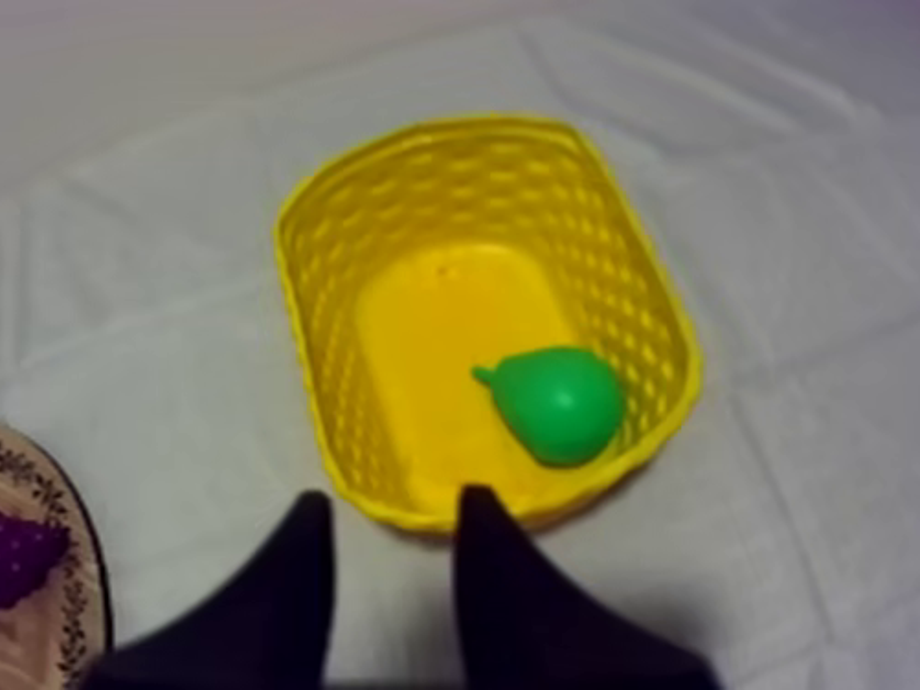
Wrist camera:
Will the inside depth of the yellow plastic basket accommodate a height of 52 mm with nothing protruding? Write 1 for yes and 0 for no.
1
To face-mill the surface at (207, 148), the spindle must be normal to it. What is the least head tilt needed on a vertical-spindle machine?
Approx. 0 degrees.
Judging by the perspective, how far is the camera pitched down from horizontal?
Approx. 63 degrees.
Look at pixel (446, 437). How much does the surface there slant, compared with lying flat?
Approx. 1 degree.
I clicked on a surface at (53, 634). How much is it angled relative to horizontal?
Approx. 10 degrees.
